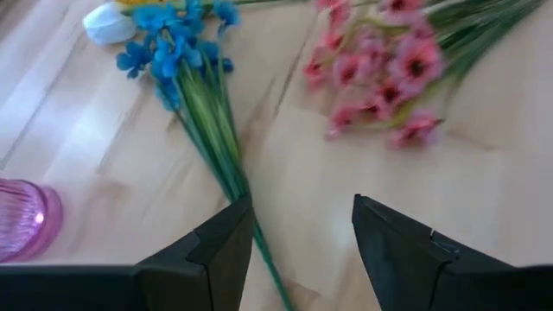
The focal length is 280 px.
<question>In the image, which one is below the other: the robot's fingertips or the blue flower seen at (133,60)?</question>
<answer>the robot's fingertips</answer>
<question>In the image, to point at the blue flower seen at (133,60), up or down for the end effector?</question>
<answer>up</answer>
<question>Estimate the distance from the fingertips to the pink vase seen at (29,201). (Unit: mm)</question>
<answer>224</answer>
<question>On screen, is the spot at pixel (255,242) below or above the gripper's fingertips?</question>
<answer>below</answer>
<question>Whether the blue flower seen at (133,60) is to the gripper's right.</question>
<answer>no</answer>
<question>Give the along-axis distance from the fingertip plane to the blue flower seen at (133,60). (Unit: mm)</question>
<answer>166</answer>
